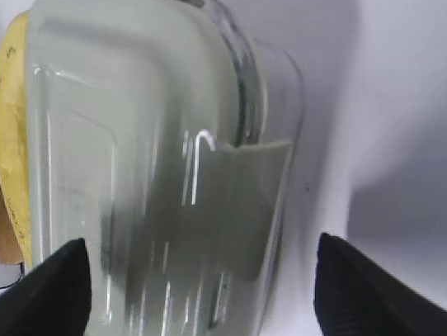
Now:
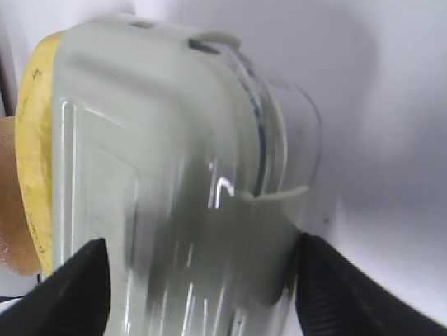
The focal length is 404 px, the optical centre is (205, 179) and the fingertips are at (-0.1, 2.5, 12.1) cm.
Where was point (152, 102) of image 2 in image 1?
[125, 58]
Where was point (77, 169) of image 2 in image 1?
[51, 143]
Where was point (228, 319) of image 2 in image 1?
[211, 286]
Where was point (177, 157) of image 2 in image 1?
[153, 114]
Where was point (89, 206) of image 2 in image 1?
[66, 180]
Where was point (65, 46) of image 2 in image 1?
[37, 11]
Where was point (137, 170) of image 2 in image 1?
[113, 133]
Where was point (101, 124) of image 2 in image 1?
[74, 88]
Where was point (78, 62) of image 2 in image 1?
[51, 25]
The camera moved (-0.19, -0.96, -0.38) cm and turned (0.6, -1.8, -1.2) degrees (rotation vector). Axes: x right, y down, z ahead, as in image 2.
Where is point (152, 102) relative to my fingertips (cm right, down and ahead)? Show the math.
Same point in image 1: (125, 58)
Lens distortion: small
Corrected for the turn = (125, 58) rotated by (-0.6, 1.8, 1.2) degrees = (141, 62)
Shift in y = 62 - 102 = -40 px
Pixels from centre = 62 - 179 = -117 px
Depth = (focal length · move down - pixels from centre · move ahead) / shift = (404 · (-0.96) - (-117) · (-0.38)) / (-40) = (-387.84 - 44.46) / (-40) = -432.3 / (-40) = 10.8 cm
Right of the camera = (x - centre x) · depth / focal length = (152 - 205) · 10.8 / 404 = -1.4 cm
Down from the camera = (y - centre y) · depth / focal length = (102 - 179) · 10.8 / 404 = -2.1 cm
Offset = (right, down, depth) - fingertips = (-1.4, -2.1, 10.8) - (-0.1, 2.5, 12.1) = (-1.3, -4.6, -1.3) cm
If I closed now, would that point be between the fingertips? no
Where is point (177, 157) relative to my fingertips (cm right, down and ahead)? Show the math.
Same point in image 1: (153, 114)
Lens distortion: small
Corrected for the turn = (153, 114) rotated by (-0.6, 1.8, 1.2) degrees = (167, 118)
Shift in y = 118 - 157 = -39 px
Pixels from centre = 118 - 179 = -61 px
Depth = (focal length · move down - pixels from centre · move ahead) / shift = (404 · (-0.96) - (-61) · (-0.38)) / (-39) = (-387.84 - 23.18) / (-39) = -411.02 / (-39) = 10.5 cm
Right of the camera = (x - centre x) · depth / focal length = (177 - 205) · 10.5 / 404 = -0.7 cm
Down from the camera = (y - centre y) · depth / focal length = (157 - 179) · 10.5 / 404 = -0.6 cm
Offset = (right, down, depth) - fingertips = (-0.7, -0.6, 10.5) - (-0.1, 2.5, 12.1) = (-0.6, -3.1, -1.6) cm
If I closed now, would that point be between the fingertips? no
